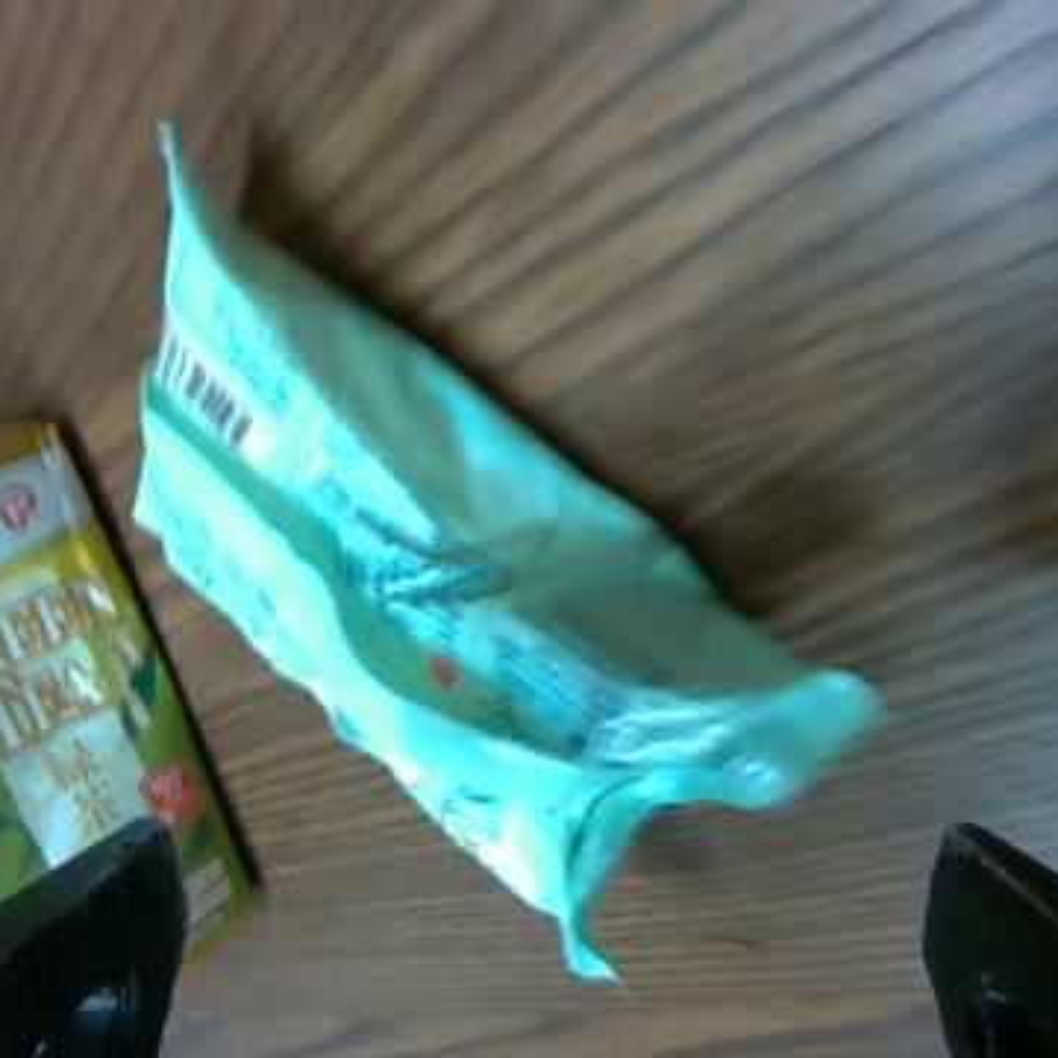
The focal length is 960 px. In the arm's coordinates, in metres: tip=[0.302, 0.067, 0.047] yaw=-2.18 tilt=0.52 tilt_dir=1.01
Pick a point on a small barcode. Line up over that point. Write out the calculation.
Small barcode: at (183, 371)
Going straight down, the gripper lands at: (650, 740)
Gap right in the picture: about -0.081 m
Gap up in the picture: about 0.032 m
Picture right, in the arm's axes = (cos(yaw), sin(yaw)) = (cos(-2.18), sin(-2.18)) = (-0.572, -0.820)
Picture up, in the arm's axes = (-sin(yaw), cos(yaw)) = (0.820, -0.572)
Move = gap right * picture right + gap up * picture up = -0.081 * (-0.572, -0.820) + 0.032 * (0.820, -0.572) = (0.073, 0.048) m
Goal = tip + move = (0.302, 0.067) + (0.073, 0.048) = (0.375, 0.115) m
Distance to move = sqrt(0.073^2 + 0.048^2) = 0.087 m
Lined up before the move (within 0.02 m)? 0.087 >= 0.02, so no
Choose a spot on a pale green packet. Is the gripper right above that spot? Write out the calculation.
Pale green packet: at (509, 636)
Going straight down, the gripper lands at: (650, 740)
Gap right in the picture: about -0.020 m
Gap up in the picture: about 0.008 m
Picture right, in the arm's axes = (cos(yaw), sin(yaw)) = (cos(-2.18), sin(-2.18)) = (-0.572, -0.820)
Picture up, in the arm's axes = (-sin(yaw), cos(yaw)) = (0.820, -0.572)
Move = gap right * picture right + gap up * picture up = -0.020 * (-0.572, -0.820) + 0.008 * (0.820, -0.572) = (0.018, 0.012) m
Goal = tip + move = (0.302, 0.067) + (0.018, 0.012) = (0.320, 0.079) m
Distance to move = sqrt(0.018^2 + 0.012^2) = 0.022 m
Lined up (within 0.02 m)? 0.022 >= 0.02, so no
